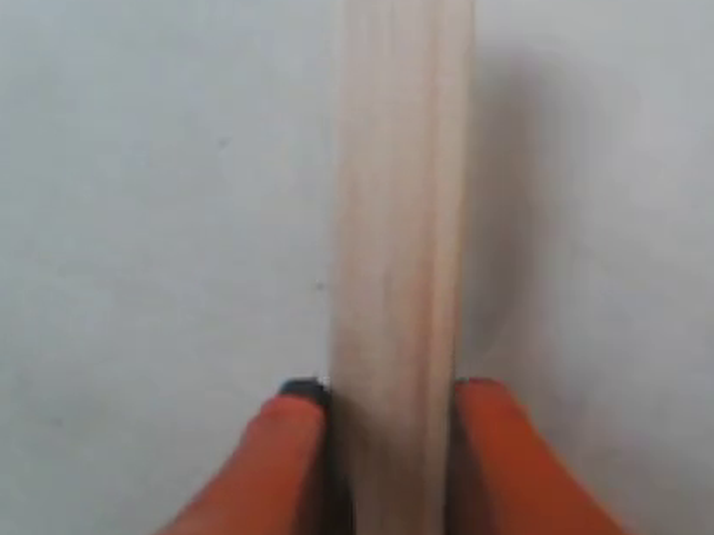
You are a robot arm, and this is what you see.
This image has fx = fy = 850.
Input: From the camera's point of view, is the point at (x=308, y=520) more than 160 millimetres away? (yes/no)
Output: no
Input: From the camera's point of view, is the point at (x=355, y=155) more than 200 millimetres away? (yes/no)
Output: no
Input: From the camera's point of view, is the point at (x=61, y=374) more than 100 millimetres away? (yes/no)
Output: yes
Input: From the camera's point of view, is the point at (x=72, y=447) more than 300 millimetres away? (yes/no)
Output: no
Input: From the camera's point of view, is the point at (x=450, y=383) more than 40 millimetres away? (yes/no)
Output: yes
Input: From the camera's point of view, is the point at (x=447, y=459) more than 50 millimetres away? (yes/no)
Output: yes
